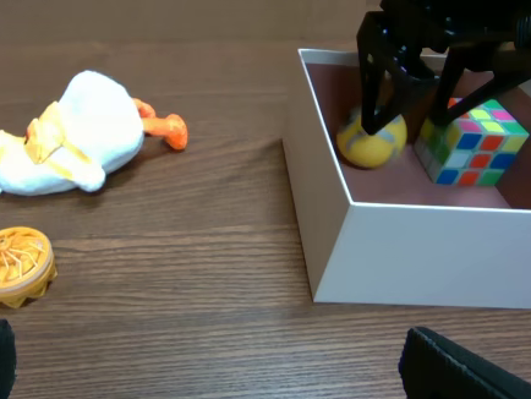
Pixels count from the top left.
### If a printer prints this photo starting from its top edge, which of the round toy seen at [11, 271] or the colourful puzzle cube seen at [466, 151] gets printed first?
the colourful puzzle cube

### Would it be wrong to say the round toy is in the right half of the picture?
yes

### If the arm adds an item to the right end of the row formed by the round toy and the colourful puzzle cube seen at [466, 151], which one does it go next to, the round toy or the colourful puzzle cube seen at [466, 151]?
the colourful puzzle cube

### To approach the colourful puzzle cube seen at [466, 151] from its side facing toward the gripper, should you come in from the left or right, in the camera's view?
left

